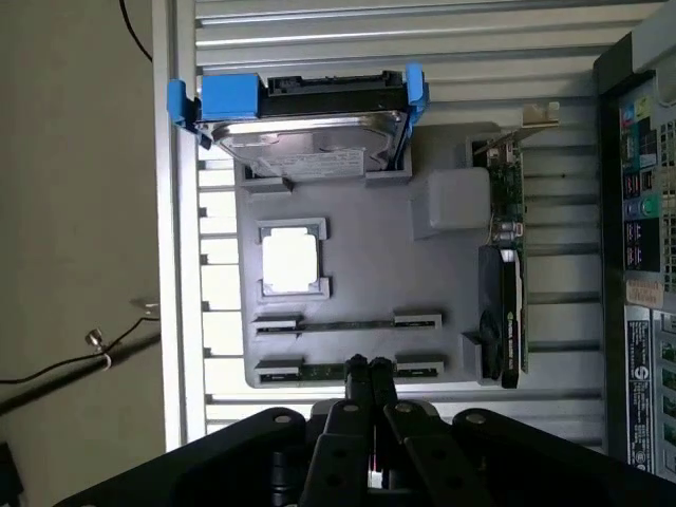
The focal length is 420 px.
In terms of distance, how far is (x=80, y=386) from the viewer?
49.51 inches

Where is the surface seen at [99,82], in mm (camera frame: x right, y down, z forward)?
(-724, -535, 1254)

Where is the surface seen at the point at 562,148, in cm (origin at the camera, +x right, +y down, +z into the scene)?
(18.2, -8.9, 33.2)

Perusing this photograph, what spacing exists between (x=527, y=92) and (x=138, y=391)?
4.238 ft

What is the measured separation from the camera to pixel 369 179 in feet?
0.985

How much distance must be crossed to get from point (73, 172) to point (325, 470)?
1.460m

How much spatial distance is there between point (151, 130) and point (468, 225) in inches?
49.60

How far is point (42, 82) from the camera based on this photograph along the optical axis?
1273 mm

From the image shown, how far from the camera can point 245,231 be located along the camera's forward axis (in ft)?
1.114

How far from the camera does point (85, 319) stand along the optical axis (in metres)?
1.254

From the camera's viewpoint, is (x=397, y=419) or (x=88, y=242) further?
(x=88, y=242)

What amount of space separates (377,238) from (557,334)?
166 mm

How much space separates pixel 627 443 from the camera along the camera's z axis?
31.6 centimetres

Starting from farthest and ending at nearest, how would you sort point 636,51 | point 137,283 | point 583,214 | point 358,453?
point 137,283 → point 583,214 → point 636,51 → point 358,453

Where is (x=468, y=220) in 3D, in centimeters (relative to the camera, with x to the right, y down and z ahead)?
(6.1, -1.8, 19.3)

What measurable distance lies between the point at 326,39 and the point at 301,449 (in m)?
0.335

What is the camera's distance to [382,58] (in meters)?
0.342

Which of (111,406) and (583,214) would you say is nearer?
(583,214)

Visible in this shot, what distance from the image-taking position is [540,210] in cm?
33.5

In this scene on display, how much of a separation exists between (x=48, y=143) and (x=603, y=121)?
4.838 feet

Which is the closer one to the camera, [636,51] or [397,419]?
[397,419]

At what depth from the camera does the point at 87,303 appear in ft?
4.111

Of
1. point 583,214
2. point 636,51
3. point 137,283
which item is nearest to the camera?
point 636,51
